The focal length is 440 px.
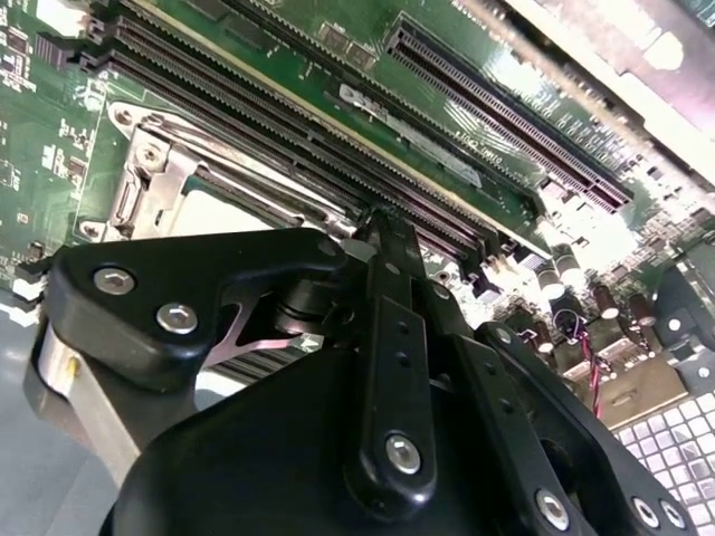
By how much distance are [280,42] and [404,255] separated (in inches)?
2.68

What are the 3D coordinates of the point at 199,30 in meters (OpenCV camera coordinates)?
(-0.034, -0.050, 0.094)

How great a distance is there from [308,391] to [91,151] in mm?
128

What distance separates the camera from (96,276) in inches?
2.90

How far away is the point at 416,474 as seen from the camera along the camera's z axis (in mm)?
63

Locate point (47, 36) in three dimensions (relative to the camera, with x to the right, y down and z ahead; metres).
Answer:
(-0.078, -0.058, 0.111)

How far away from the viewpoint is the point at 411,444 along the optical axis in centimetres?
6.7

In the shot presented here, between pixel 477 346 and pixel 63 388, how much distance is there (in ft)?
0.27

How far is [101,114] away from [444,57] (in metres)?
0.11

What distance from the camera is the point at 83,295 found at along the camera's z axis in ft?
0.23

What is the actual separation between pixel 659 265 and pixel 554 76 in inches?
5.63

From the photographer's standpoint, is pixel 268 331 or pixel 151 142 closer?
pixel 268 331

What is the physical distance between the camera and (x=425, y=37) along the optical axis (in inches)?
4.49

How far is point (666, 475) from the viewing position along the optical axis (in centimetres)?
15.3

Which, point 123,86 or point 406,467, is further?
point 123,86

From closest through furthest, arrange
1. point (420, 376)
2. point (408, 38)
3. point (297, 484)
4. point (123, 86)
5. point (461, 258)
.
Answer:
point (297, 484), point (420, 376), point (408, 38), point (123, 86), point (461, 258)

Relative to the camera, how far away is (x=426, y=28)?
118 mm

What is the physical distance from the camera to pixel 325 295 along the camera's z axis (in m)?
0.11

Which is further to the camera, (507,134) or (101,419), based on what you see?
(507,134)

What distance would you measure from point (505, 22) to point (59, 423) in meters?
0.10

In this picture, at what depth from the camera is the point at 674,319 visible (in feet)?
0.55

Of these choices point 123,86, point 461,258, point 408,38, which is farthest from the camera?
point 461,258

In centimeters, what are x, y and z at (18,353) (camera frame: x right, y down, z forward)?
(-14.9, 3.9, 19.3)
